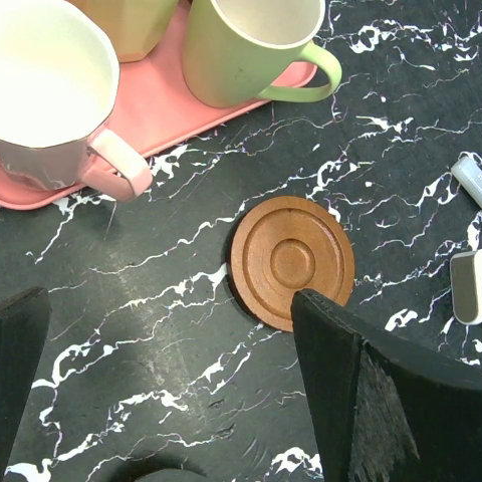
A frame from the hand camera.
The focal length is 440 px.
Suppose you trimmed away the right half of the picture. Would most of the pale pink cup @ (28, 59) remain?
Yes
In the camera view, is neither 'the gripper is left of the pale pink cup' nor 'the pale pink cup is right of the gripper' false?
No
